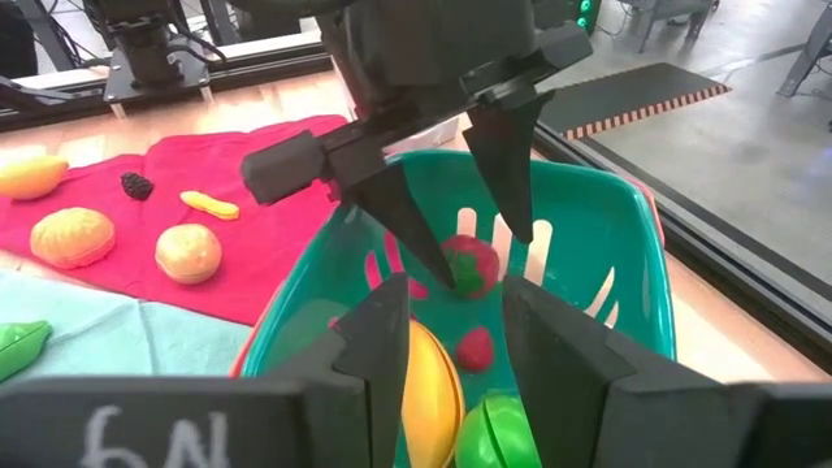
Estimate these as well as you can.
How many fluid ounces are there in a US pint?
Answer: There are 16 US fluid ounces in a US pint.
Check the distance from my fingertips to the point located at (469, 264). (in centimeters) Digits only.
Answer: 17.9
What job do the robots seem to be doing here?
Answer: Picking up and sorting toy food
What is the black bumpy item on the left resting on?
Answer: It is resting on the bright pinkish-red cloth.
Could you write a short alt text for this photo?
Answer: Dark robot grippers work around a plastic container of toy food, with more pieces lying on colourful cloths nearby.
